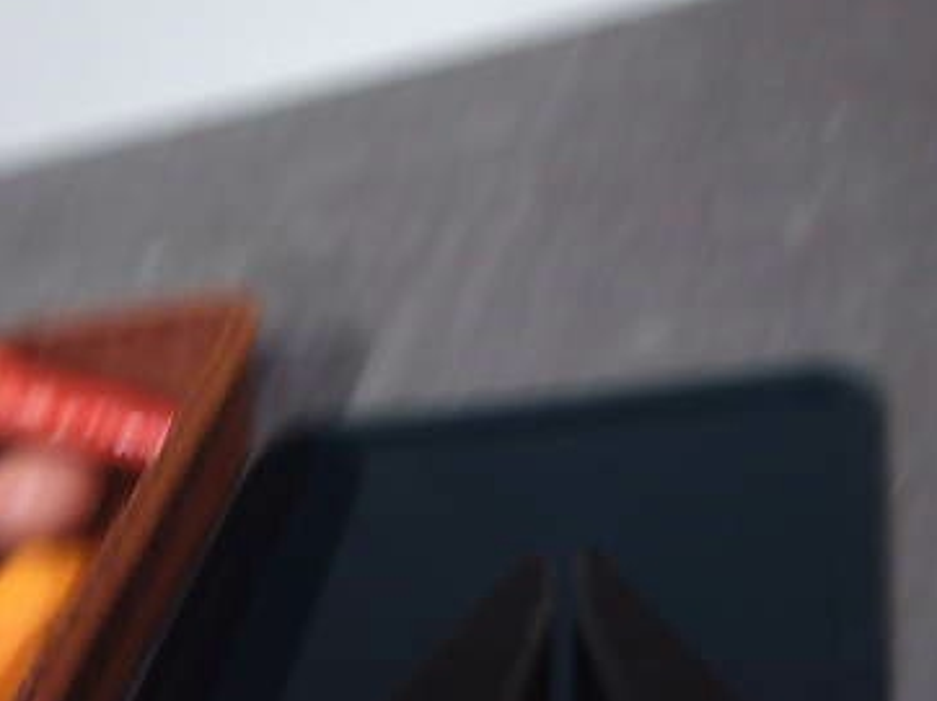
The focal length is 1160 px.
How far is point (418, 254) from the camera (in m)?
0.62
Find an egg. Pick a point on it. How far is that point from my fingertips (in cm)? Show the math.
Where the fingertips would meet: at (565, 584), depth ~ 12.3 cm
Egg: at (37, 490), depth ~ 48.3 cm
Forward = object depth - fingertip depth = 48.3 - 12.3 = 36.0 cm
Right of the fingertips ~ -21.5 cm
Down from the fingertips ~ 4.7 cm
Total distance = sqrt(forward**2 + right**2 + down**2) = sqrt(36.0**2 + (-21.5)**2 + 4.7**2) = 42.2 cm
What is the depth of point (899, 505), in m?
0.39
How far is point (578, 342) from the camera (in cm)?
50.7
